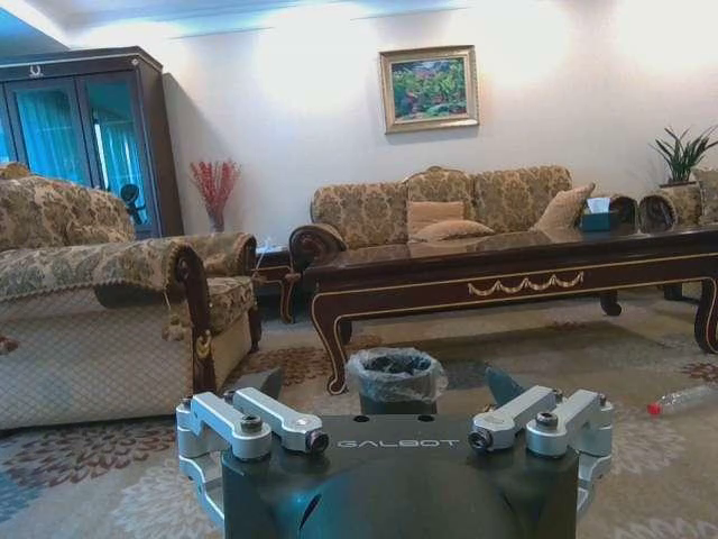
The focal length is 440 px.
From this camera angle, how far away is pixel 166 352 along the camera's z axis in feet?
5.181

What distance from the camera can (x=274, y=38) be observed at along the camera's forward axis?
3623 millimetres

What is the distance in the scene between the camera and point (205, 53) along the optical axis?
3624 mm

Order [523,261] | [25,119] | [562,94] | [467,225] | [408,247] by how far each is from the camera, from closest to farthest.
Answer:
1. [523,261]
2. [408,247]
3. [467,225]
4. [25,119]
5. [562,94]

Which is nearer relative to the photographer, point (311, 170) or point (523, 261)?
point (523, 261)

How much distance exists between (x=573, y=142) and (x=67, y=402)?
3935mm

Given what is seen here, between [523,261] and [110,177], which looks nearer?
[523,261]

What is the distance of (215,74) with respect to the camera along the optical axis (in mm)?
3645

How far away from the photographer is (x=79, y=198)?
199.5 centimetres

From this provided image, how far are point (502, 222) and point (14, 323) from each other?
306.8 cm

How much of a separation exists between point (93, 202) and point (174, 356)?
1.042m

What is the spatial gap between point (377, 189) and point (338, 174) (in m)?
0.437

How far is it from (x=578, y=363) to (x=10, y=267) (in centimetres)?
209.9

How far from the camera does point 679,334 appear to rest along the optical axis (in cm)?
207.1

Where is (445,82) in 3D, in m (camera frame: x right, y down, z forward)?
(0.679, -1.627, 3.682)

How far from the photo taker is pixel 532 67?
3692mm

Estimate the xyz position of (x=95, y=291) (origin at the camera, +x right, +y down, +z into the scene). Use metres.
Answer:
(-0.854, 0.044, 1.392)

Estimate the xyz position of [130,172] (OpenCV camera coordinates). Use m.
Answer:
(-1.807, -0.811, 3.386)

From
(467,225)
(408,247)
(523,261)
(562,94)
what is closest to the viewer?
(523,261)

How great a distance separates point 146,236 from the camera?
328.1 cm

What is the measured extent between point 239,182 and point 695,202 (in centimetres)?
322.4

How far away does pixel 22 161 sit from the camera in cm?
328.0

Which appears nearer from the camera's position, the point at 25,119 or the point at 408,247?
the point at 408,247
